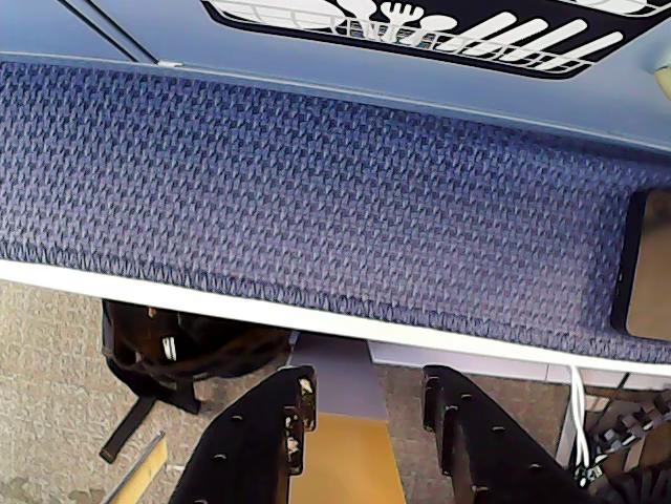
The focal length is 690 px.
distance camera to point x=375, y=122: 13.9 inches.
point x=590, y=146 depth: 13.9 inches.
point x=342, y=109 distance from point x=590, y=146: 5.2 inches.
point x=545, y=153 depth from viewpoint: 14.1 inches.
